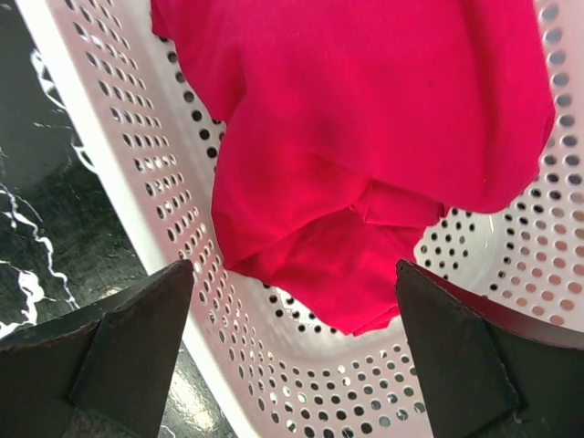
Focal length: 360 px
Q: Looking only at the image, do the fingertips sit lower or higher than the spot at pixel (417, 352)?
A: higher
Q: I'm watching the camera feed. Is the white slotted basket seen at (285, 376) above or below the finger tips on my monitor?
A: below
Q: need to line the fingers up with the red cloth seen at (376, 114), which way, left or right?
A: right
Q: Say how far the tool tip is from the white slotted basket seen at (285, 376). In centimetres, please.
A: 13.0
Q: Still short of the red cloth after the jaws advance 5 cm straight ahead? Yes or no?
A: yes
